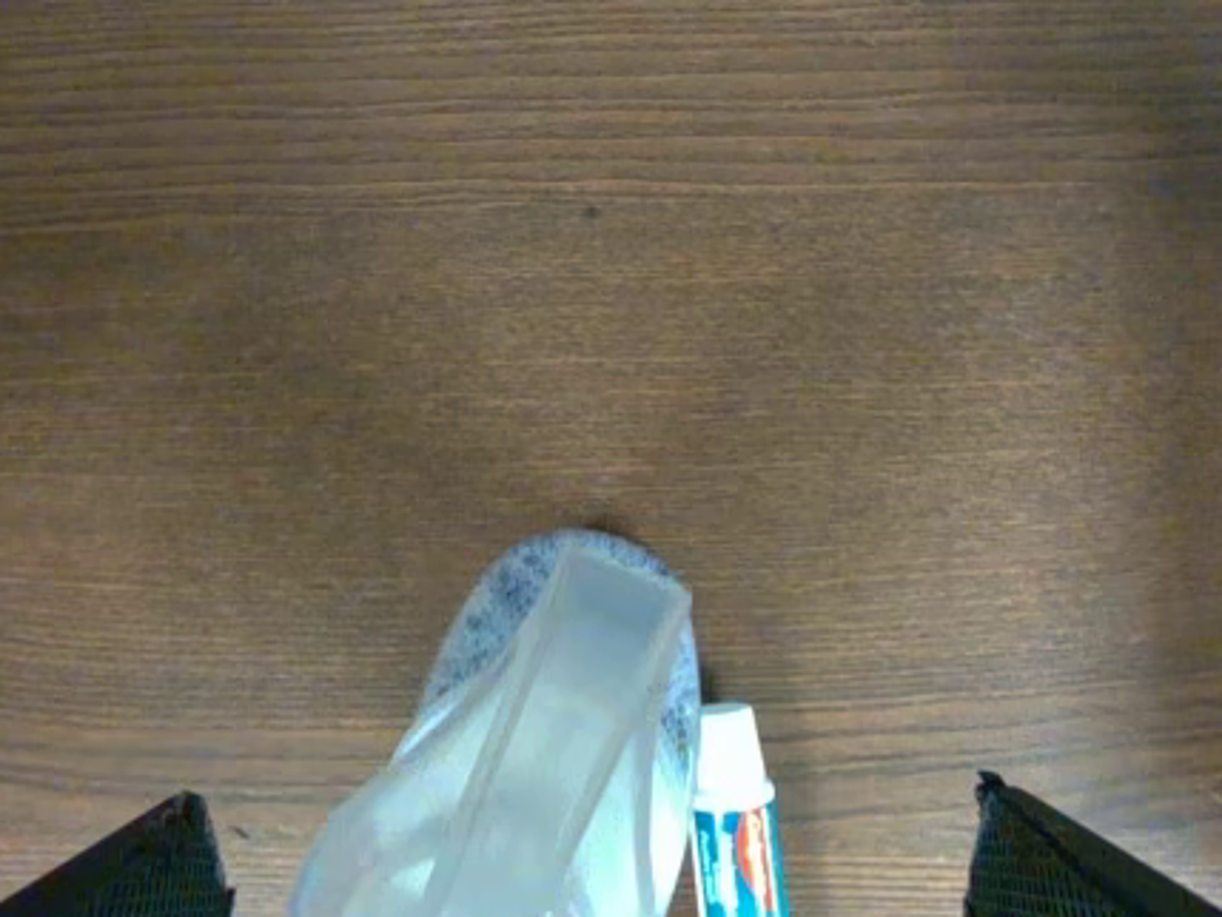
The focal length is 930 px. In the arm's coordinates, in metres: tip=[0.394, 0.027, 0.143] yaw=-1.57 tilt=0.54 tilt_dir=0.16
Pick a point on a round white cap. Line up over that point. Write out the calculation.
Round white cap: pixel (730, 764)
Where the gripper would land: (594, 841)
Gap right in the image: about 0.020 m
Gap up in the image: about -0.016 m (measured in the arm's xy plane; from this camera angle, the point appears above the landing spot)
Image right, in the arm's axes = (cos(yaw), sin(yaw)) = (cos(-1.57), sin(-1.57)) = (0.001, -1.000)
Image up, in the arm's axes = (-sin(yaw), cos(yaw)) = (1.000, 0.001)
Move = gap right * image right + gap up * image up = 0.020 * (0.001, -1.000) + (-0.016) * (1.000, 0.001) = (-0.016, -0.020) m
Target = tip + move = (0.394, 0.027) + (-0.016, -0.020) = (0.378, 0.007) m
Length of the move = sqrt((-0.016)^2 + (-0.020)^2) = 0.026 m
Already lined up (within 0.02 m)? 0.026 >= 0.02, so no
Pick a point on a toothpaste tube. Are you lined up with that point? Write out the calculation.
Toothpaste tube: pixel (736, 858)
Where the gripper would land: (594, 841)
Gap right in the image: about 0.022 m
Gap up in the image: about -0.039 m
Image right, in the arm's axes = (cos(yaw), sin(yaw)) = (cos(-1.57), sin(-1.57)) = (0.001, -1.000)
Image up, in the arm's axes = (-sin(yaw), cos(yaw)) = (1.000, 0.001)
Move = gap right * image right + gap up * image up = 0.022 * (0.001, -1.000) + (-0.039) * (1.000, 0.001) = (-0.039, -0.022) m
Target = tip + move = (0.394, 0.027) + (-0.039, -0.022) = (0.355, 0.005) m
Length of the move = sqrt((-0.039)^2 + (-0.022)^2) = 0.045 m
Lined up (within 0.02 m)? 0.045 >= 0.02, so no
